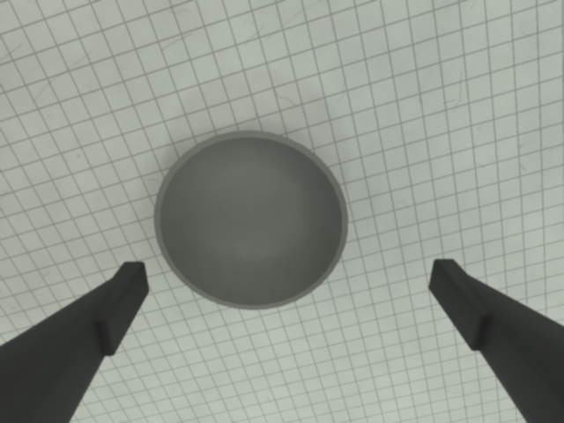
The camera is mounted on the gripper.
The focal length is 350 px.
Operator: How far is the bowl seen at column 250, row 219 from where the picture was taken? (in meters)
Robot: 0.188 metres.
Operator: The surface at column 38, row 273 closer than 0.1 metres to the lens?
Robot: Nope.
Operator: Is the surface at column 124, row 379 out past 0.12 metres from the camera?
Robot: Yep.
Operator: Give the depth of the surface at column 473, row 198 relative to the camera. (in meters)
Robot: 0.190 metres.
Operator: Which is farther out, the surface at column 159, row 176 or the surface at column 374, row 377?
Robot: The surface at column 374, row 377.
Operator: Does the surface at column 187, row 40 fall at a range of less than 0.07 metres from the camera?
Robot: Nope.
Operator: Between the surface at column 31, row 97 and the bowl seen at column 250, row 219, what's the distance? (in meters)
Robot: 0.122 metres.
